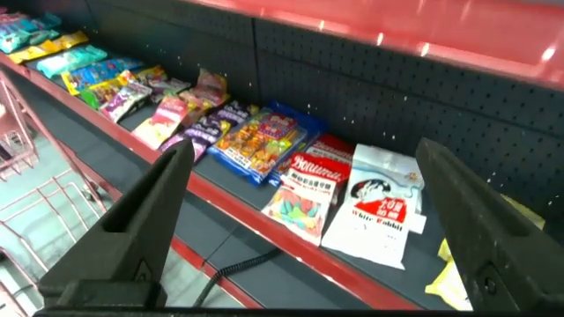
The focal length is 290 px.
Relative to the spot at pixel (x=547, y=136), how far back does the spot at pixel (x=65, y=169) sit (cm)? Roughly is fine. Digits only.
88

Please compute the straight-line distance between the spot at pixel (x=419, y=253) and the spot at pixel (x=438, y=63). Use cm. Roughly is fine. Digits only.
32

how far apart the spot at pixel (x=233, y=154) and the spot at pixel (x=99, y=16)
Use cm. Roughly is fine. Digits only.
89

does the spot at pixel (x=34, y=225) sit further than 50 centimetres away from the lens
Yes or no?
yes

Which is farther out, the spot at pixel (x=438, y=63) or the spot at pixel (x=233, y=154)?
spot at pixel (x=233, y=154)

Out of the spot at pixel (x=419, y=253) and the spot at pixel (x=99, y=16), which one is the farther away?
spot at pixel (x=99, y=16)

